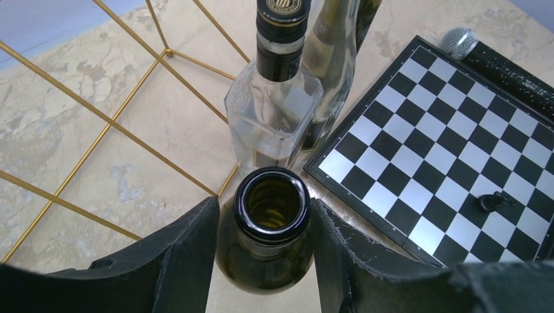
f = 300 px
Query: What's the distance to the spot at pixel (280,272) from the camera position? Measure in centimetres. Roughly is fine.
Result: 17 centimetres, roughly.
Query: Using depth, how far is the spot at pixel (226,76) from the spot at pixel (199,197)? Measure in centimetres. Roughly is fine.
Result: I get 19 centimetres.
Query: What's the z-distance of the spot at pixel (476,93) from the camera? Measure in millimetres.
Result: The spot at pixel (476,93) sits about 458 millimetres away.
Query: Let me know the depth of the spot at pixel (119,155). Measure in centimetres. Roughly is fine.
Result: The depth is 41 centimetres.
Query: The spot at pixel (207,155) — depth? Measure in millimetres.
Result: Maybe 415 millimetres.
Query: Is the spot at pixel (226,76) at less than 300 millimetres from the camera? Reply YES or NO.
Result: NO.
